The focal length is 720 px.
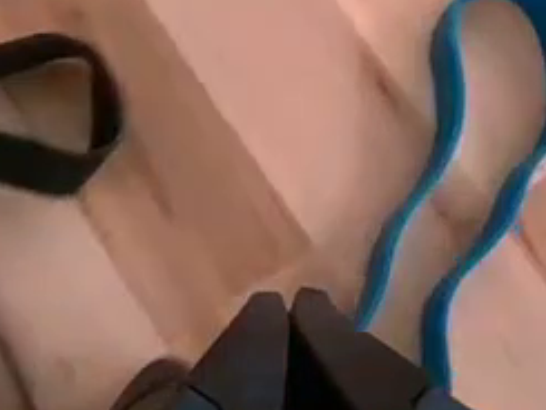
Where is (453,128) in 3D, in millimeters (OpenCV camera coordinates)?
(44, -19, 182)

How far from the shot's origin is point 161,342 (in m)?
0.17

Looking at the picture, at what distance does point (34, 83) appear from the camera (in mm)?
179

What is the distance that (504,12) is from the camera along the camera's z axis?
0.20 meters

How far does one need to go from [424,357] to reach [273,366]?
106mm

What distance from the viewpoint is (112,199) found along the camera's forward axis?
0.18 m

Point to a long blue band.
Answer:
[478, 152]

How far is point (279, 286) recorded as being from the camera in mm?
177

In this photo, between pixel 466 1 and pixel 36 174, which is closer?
pixel 36 174

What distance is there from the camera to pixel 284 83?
18.9 centimetres

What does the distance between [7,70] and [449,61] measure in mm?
111

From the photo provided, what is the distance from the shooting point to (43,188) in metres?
0.17

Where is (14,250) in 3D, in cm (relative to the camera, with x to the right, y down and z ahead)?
(-6.2, 1.1, 17.0)

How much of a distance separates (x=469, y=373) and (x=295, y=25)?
0.10 meters

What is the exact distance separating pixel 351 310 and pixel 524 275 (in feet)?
0.15

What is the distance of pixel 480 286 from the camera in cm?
18.4
